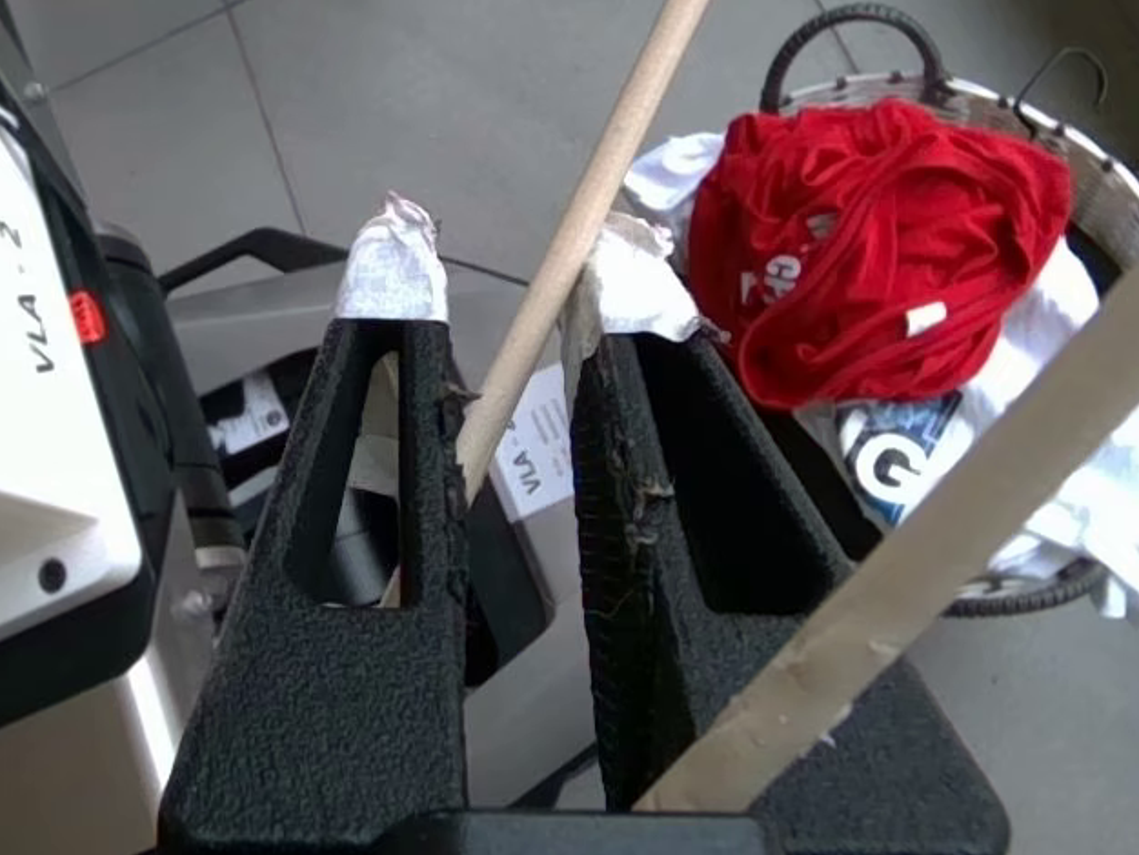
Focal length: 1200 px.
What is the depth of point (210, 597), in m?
0.469
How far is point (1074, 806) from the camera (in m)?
1.026
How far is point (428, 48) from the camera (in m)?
1.424
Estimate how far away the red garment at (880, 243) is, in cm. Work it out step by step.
Real size ~ 19.9 cm
Edge pixels: (869, 107), (893, 399)
Size in pixels = sqrt((893 - 869)**2 + (399 - 107)**2) = 293 px
Distance = focal length * real size / size in pixels = 1200 * 19.9 / 293 = 81.5 cm
